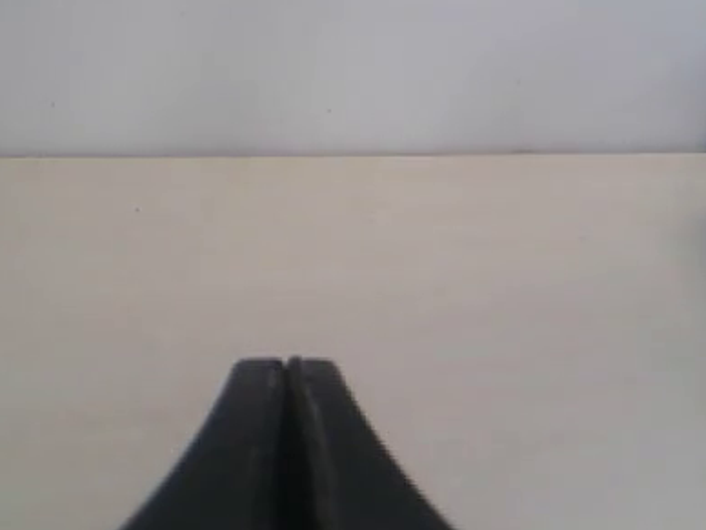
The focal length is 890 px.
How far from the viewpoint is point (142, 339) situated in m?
0.559

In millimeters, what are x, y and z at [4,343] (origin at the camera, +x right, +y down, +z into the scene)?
(-205, 46, 521)

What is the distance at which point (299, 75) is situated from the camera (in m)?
0.771

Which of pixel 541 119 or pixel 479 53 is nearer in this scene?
pixel 479 53

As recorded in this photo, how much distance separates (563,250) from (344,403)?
734 mm

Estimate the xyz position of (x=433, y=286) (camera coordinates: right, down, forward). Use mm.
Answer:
(62, 16, 702)

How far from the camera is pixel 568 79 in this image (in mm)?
937

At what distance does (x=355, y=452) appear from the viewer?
0.093 metres

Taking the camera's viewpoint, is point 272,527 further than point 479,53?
No

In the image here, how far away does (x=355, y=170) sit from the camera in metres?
0.831

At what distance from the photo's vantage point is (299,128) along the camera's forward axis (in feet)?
2.663

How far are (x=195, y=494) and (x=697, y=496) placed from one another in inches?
22.45

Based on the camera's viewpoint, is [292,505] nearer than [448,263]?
Yes

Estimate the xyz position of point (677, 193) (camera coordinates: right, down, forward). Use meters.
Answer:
(0.346, -0.078, 0.990)

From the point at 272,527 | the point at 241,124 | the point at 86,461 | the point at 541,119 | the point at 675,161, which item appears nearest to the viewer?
the point at 272,527

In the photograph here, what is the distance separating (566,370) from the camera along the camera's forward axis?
66.1 cm

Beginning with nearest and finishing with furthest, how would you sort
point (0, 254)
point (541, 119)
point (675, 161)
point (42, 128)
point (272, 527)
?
point (272, 527) < point (0, 254) < point (42, 128) < point (541, 119) < point (675, 161)

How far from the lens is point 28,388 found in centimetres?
50.0

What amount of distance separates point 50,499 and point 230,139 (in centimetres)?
40.6

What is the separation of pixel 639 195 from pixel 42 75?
619mm

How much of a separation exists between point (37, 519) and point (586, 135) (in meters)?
0.760

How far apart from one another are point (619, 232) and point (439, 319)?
0.287 meters

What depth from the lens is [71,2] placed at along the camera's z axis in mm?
630
